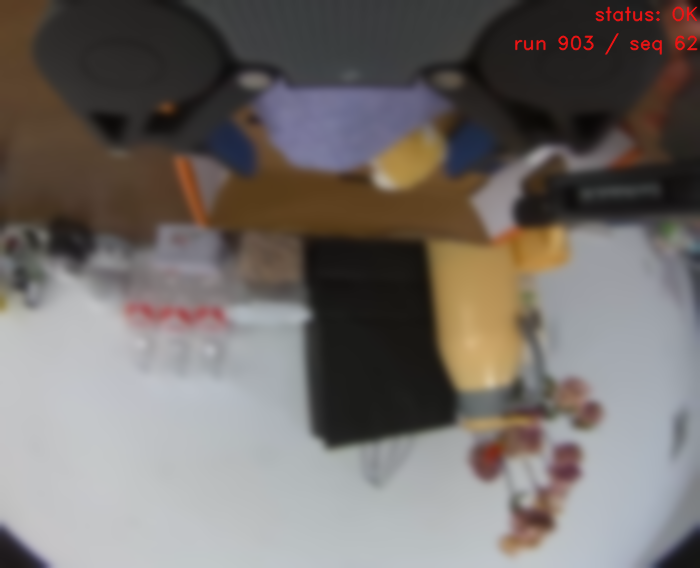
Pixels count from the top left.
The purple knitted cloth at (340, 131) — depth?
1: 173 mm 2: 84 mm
1

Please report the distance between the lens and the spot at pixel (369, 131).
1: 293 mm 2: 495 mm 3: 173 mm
3

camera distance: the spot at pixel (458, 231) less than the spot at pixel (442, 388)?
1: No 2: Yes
2

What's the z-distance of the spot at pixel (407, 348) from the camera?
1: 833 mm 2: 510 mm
2

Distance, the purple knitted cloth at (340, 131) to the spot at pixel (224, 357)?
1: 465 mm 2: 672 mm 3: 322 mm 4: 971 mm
1

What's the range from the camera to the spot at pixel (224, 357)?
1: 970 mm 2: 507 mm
2

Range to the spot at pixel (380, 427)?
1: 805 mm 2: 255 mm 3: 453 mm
3

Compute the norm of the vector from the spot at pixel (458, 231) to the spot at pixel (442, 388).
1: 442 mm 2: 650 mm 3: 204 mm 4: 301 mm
4

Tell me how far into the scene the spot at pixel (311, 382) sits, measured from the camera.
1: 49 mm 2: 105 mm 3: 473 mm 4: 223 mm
3

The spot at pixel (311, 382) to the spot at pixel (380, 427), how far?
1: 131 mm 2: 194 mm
1

